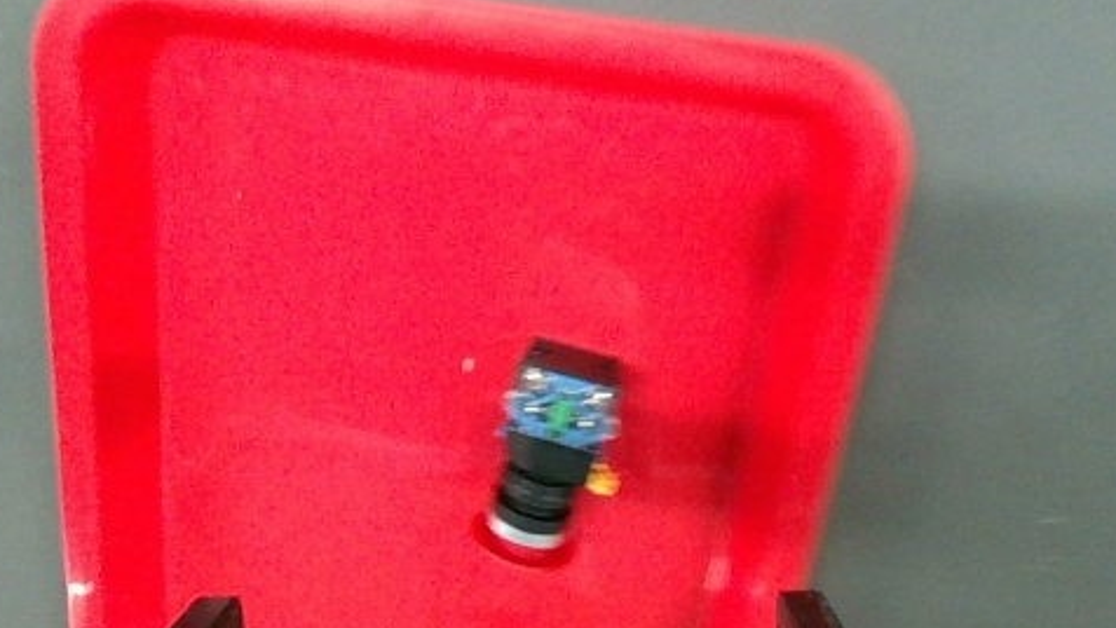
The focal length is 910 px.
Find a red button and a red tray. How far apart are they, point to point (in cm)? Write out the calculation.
Red button: at (554, 455), depth ≈ 30.5 cm
Red tray: at (123, 205), depth ≈ 30.5 cm
Gap across the image ≈ 16.8 cm
Depth gap = 30.5 - 30.5 = 0.0 cm
Straight-line distance = √(gap across the image² + depth gap²) = √(16.8² + 0.0²) = 16.8 cm
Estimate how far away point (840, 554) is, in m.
0.344
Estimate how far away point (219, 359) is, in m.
0.333
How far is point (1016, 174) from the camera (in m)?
0.293
